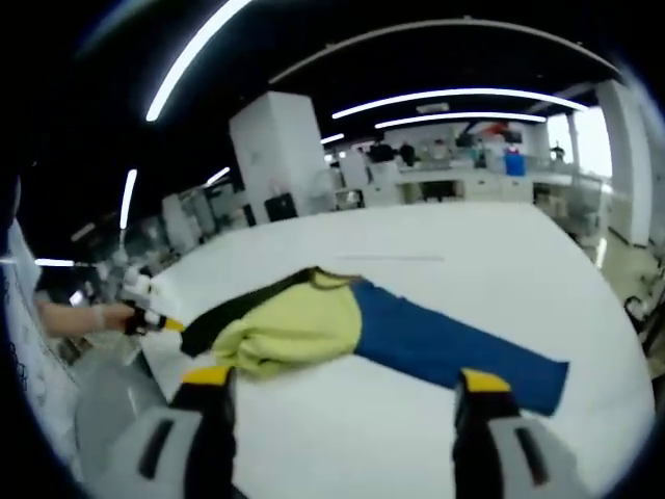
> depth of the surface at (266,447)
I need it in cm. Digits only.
18.7
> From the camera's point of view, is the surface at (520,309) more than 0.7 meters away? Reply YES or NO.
NO
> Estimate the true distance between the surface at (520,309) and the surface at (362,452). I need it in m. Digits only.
0.325
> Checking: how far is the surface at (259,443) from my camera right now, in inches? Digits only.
7.6
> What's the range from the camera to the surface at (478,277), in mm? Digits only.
390
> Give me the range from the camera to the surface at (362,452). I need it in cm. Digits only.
17.0
